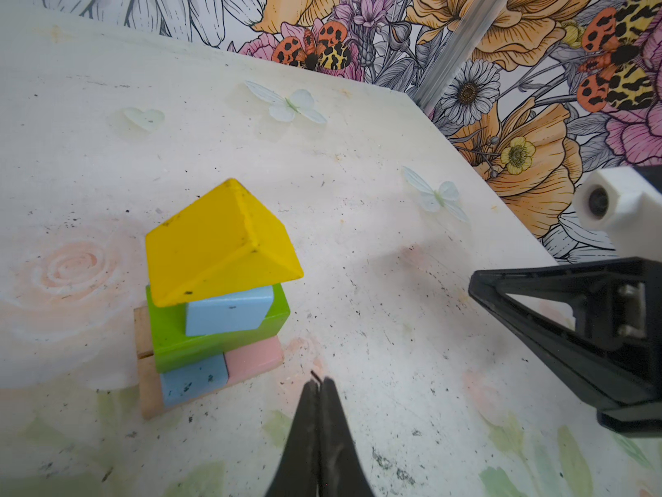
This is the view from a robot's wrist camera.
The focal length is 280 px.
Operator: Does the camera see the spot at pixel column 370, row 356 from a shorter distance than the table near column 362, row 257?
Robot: Yes.
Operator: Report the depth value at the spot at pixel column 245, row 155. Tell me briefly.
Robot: Depth: 284 mm.
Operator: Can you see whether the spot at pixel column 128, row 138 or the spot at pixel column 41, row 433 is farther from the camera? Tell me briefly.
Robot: It's the spot at pixel column 128, row 138.
